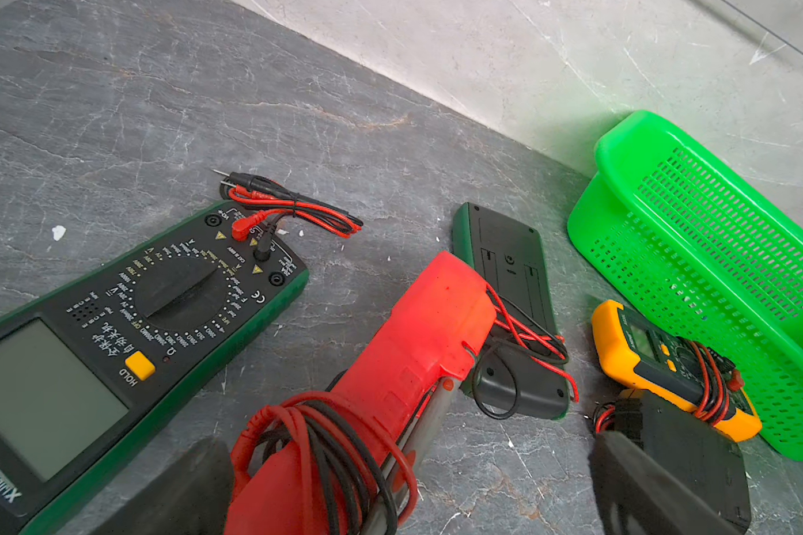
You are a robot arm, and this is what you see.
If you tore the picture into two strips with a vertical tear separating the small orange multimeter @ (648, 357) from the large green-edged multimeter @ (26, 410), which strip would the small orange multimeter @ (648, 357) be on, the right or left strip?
Right.
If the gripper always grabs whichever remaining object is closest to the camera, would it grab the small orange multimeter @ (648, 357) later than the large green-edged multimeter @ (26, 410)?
Yes.
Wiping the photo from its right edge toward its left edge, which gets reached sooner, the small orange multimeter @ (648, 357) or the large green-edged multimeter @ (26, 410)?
The small orange multimeter.
